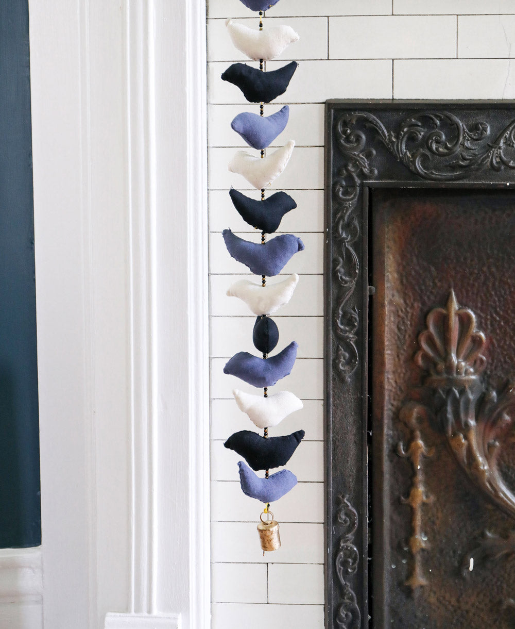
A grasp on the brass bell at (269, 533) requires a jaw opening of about 0.025 m.
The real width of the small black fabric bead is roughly 0.033 m.
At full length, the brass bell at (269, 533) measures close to 0.050 m.
